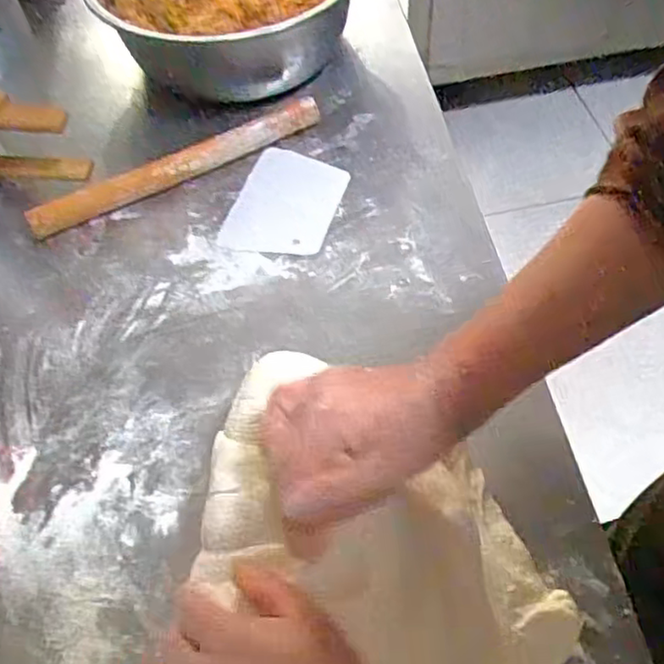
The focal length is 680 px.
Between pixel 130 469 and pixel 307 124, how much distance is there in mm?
380

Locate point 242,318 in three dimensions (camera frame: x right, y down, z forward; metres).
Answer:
(-0.075, -0.012, 0.569)

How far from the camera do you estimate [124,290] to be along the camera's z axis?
0.586m

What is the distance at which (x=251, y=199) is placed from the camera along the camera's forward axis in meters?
0.628

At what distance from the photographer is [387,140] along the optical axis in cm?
67.7

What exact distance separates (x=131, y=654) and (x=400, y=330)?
1.009 ft

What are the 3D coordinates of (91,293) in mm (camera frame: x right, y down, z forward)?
(-208, -33, 583)

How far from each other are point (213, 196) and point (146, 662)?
39.7 centimetres

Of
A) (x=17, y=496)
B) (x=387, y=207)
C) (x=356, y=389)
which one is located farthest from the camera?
(x=387, y=207)

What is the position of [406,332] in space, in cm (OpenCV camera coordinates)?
(6.2, 0.0, 56.2)

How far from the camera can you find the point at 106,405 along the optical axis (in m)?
0.528

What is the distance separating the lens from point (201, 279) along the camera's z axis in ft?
1.940

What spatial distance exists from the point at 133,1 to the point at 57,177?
19.2 cm

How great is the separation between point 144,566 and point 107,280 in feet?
0.824

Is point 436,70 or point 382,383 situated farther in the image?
point 436,70

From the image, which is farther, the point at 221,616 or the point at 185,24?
the point at 185,24

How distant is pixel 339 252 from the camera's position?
23.69 inches

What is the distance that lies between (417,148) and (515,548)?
402 mm

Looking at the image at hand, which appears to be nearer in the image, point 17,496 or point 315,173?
point 17,496

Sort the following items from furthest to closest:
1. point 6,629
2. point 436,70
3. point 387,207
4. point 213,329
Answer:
point 436,70 → point 387,207 → point 213,329 → point 6,629

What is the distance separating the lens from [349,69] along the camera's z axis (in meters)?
0.716

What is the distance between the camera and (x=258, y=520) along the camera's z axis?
37.6 centimetres

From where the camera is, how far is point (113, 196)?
2.054 feet
